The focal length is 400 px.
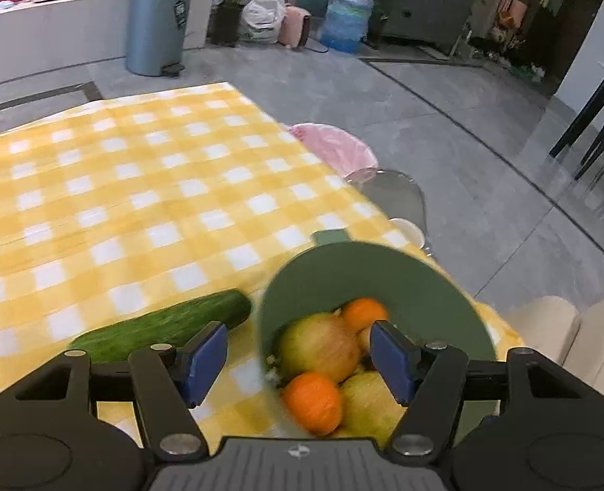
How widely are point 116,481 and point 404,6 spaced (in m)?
2.916

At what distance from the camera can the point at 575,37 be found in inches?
149.69

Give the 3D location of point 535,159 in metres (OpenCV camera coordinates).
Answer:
(1.372, -0.495, 1.996)

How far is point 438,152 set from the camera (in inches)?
63.51

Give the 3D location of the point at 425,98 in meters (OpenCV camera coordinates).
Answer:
(0.694, -0.823, 2.050)

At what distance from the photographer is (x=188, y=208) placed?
16.28 inches

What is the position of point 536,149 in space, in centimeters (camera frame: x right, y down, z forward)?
(147.8, -59.1, 212.7)

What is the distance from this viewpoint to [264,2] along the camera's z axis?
5.938ft

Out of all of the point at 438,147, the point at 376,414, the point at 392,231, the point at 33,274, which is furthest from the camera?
the point at 438,147

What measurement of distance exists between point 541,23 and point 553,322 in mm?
5363

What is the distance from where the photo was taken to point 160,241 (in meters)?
0.373

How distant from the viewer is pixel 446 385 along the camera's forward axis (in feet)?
0.266

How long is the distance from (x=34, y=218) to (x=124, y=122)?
0.207 meters

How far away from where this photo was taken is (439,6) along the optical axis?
98.77 inches

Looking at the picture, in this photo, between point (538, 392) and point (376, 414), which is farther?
point (376, 414)

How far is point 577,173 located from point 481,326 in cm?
249.4

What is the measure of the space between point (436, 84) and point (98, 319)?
251.5cm

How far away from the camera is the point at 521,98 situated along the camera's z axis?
117.28 inches

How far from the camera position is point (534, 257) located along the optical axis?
1.303 m

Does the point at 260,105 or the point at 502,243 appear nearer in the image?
the point at 502,243

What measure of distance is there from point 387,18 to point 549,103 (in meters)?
2.250

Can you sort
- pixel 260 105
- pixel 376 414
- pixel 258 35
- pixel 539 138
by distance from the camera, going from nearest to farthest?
1. pixel 376 414
2. pixel 260 105
3. pixel 258 35
4. pixel 539 138

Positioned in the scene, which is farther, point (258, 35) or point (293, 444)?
point (258, 35)
